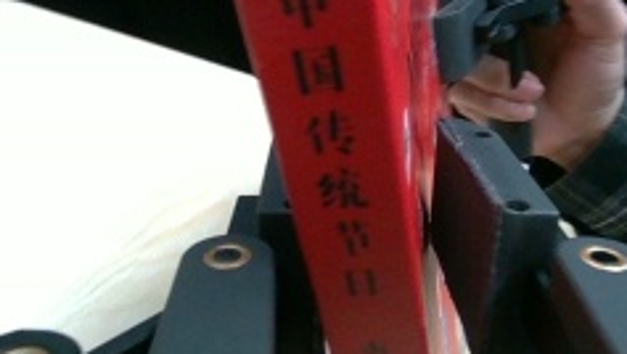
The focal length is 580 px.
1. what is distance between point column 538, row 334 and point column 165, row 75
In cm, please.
roughly 48.5cm
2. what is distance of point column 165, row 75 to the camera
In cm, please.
roughly 51.9cm
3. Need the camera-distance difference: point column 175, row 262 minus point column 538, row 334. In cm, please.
roughly 23.8cm
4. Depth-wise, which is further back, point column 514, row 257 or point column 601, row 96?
point column 601, row 96
